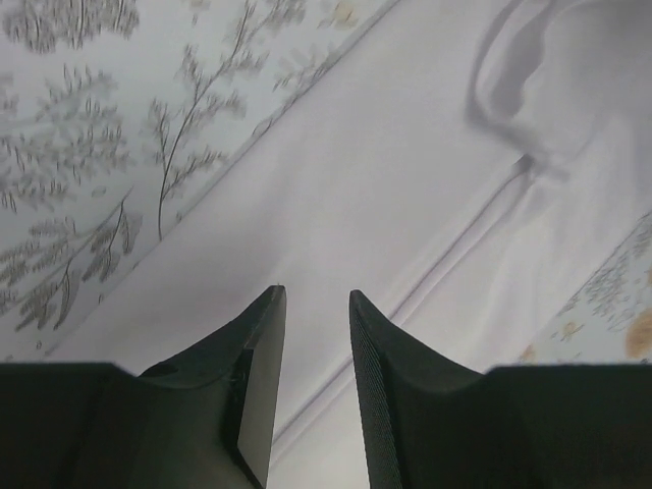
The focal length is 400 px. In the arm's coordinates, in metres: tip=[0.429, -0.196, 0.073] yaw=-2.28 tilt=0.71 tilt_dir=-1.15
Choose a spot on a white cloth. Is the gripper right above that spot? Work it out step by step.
White cloth: at (408, 183)
Spot straight below the gripper: (276, 258)
Offset right in the image: about 0.072 m
Offset up in the image: about 0.036 m
Image right, in the arm's axes = (cos(yaw), sin(yaw)) = (cos(-2.28), sin(-2.28)) = (-0.651, -0.759)
Image up, in the arm's axes = (-sin(yaw), cos(yaw)) = (0.759, -0.651)
Move = offset right * image right + offset up * image up = 0.072 * (-0.651, -0.759) + 0.036 * (0.759, -0.651) = (-0.020, -0.078) m
Target = tip + move = (0.429, -0.196) + (-0.020, -0.078) = (0.409, -0.274) m
Length of the move = sqrt((-0.020)^2 + (-0.078)^2) = 0.081 m
Lined up (within 0.02 m)? 0.081 >= 0.02, so no
